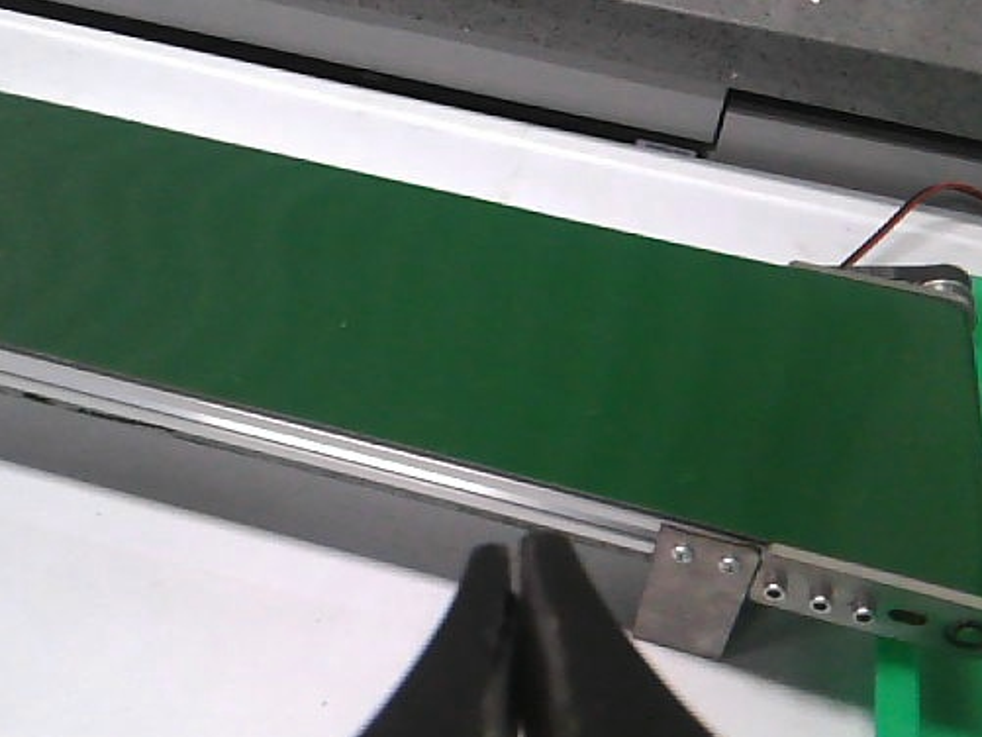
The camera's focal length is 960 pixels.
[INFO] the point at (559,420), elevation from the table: 68 mm
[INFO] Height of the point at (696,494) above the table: 68 mm
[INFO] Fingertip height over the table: 221 mm
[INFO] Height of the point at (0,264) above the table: 69 mm
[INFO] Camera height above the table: 326 mm
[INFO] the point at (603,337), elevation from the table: 68 mm
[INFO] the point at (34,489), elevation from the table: 0 mm
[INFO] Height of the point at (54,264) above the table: 69 mm
